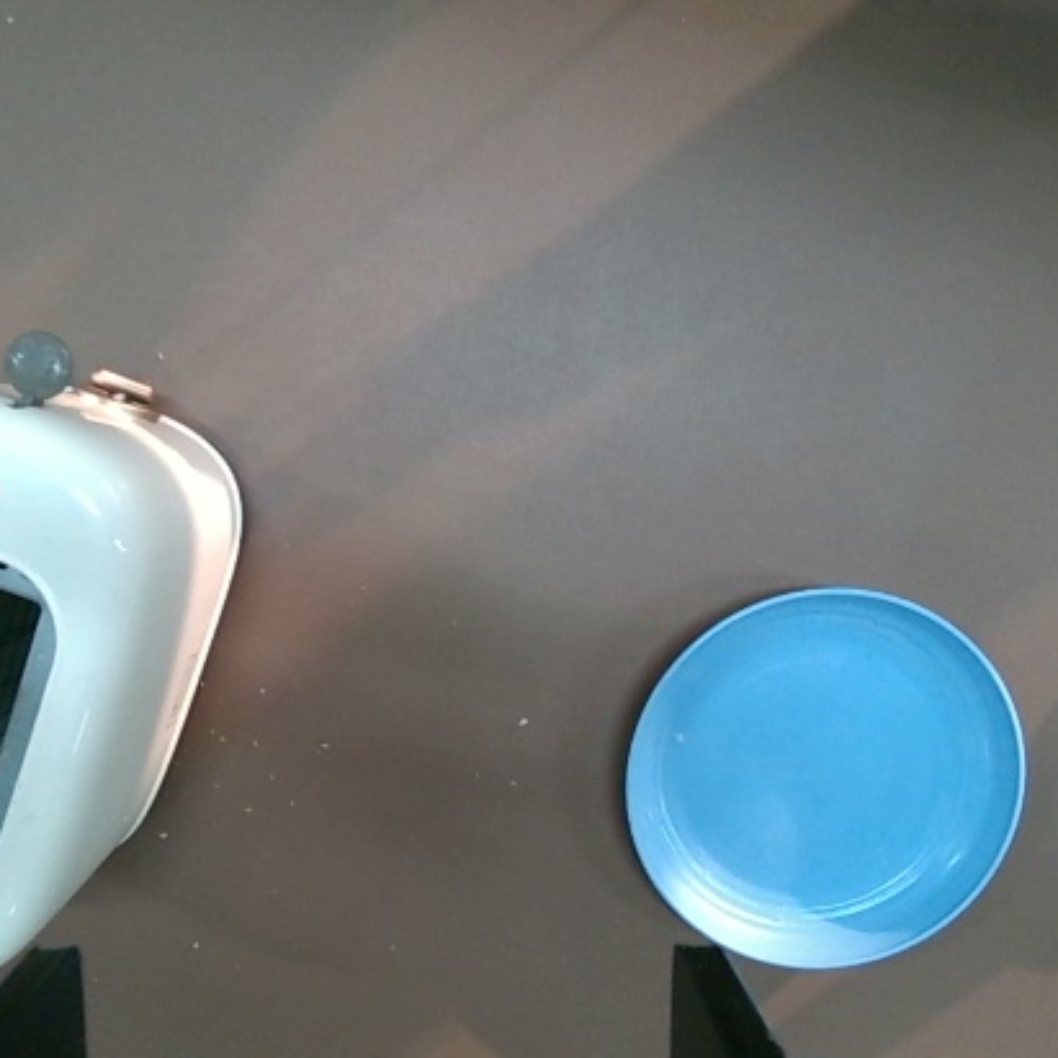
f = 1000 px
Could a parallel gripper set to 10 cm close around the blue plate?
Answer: No.
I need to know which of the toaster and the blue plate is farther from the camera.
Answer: The blue plate.
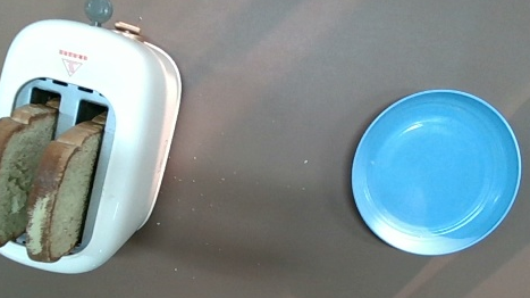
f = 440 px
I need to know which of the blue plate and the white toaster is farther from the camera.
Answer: The blue plate.
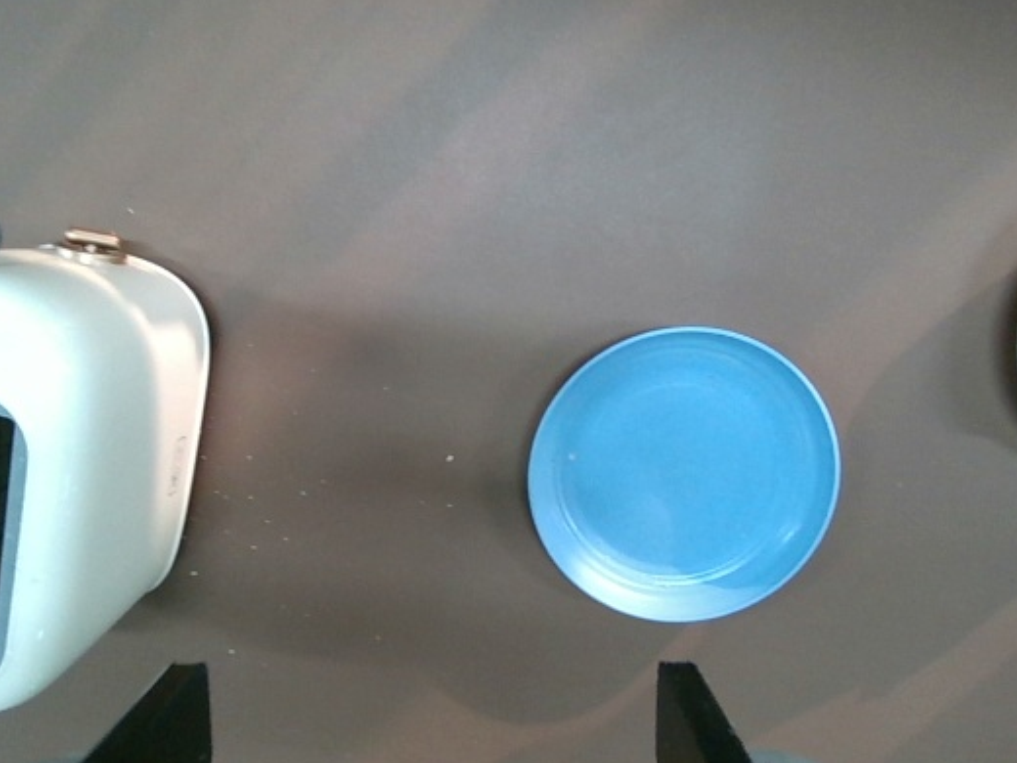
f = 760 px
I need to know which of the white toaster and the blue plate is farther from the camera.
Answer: The blue plate.
